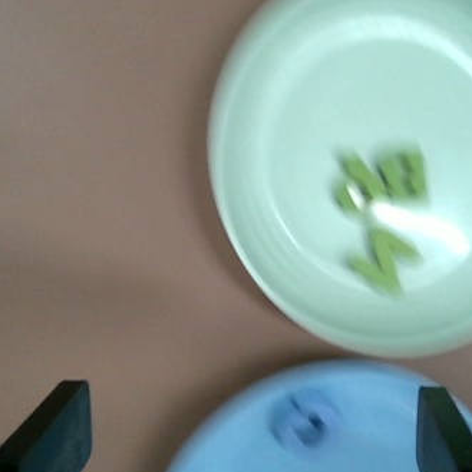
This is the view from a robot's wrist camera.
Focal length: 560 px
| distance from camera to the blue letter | 297 millimeters |
